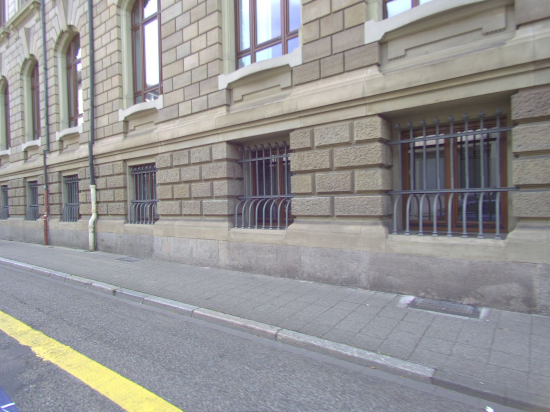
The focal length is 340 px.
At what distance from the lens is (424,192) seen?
5.41 m

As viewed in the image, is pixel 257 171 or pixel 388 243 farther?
pixel 257 171

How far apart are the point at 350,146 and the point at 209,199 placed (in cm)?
344

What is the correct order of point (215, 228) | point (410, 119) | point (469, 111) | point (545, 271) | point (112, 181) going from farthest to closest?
point (112, 181) → point (215, 228) → point (410, 119) → point (469, 111) → point (545, 271)

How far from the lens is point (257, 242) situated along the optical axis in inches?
263

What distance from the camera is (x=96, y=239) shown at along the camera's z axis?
1034 centimetres

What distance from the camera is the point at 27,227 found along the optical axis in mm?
13637

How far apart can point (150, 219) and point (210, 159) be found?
2.75 meters

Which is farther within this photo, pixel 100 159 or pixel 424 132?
pixel 100 159

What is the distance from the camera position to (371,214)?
17.9ft

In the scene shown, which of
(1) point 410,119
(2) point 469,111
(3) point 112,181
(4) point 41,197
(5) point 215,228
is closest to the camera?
(2) point 469,111

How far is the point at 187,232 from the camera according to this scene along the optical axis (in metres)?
7.84

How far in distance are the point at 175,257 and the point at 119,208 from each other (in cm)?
291

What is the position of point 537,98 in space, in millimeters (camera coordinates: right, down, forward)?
(3098, -1239, 4276)

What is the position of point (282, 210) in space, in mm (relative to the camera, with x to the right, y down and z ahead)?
(161, 101, 7313)

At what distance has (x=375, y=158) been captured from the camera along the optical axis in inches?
211

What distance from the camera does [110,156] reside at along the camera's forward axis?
988cm

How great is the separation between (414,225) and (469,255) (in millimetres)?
1258

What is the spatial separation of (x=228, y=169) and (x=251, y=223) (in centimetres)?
126

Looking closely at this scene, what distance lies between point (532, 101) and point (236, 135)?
473cm

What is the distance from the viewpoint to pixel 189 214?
7.92 metres

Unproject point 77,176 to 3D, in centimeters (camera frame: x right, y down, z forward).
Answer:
(-711, -104, 1189)

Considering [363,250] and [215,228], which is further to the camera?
[215,228]
